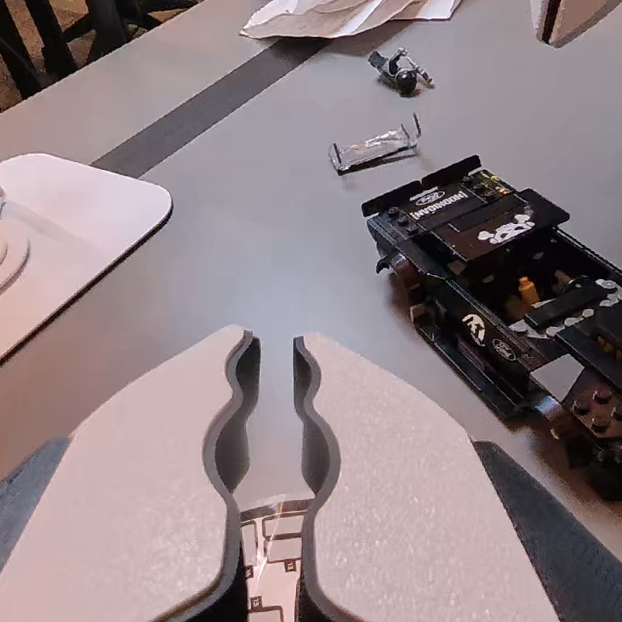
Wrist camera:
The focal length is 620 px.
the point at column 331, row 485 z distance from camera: 8.5 centimetres
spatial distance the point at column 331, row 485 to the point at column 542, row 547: 2.8 centimetres
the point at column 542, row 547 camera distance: 7.6 centimetres
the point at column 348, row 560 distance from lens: 7.2 centimetres
